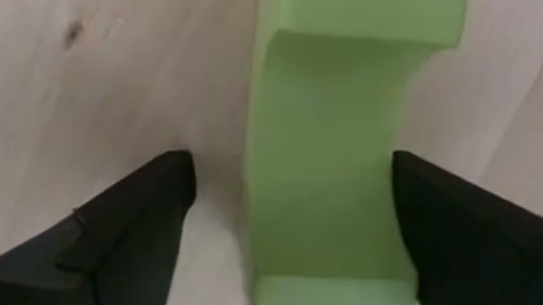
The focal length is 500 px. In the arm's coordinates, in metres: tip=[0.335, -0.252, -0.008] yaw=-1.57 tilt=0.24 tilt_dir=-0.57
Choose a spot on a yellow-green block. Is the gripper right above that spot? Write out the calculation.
Yellow-green block: pixel (342, 143)
Going straight down, the gripper lands at: (279, 179)
Gap right in the image ~ 0.008 m
Gap up in the image ~ 0.012 m
Image right, in the arm's axes = (cos(yaw), sin(yaw)) = (cos(-1.57), sin(-1.57)) = (0.001, -1.000)
Image up, in the arm's axes = (-sin(yaw), cos(yaw)) = (1.000, 0.001)
Move = gap right * image right + gap up * image up = 0.008 * (0.001, -1.000) + 0.012 * (1.000, 0.001) = (0.012, -0.008) m
Target = tip + move = (0.335, -0.252) + (0.012, -0.008) = (0.347, -0.260) m
Distance to move = sqrt(0.012**2 + (-0.008)**2) = 0.014 m
Lined up (within 0.02 m)? 0.014 < 0.02, so yes
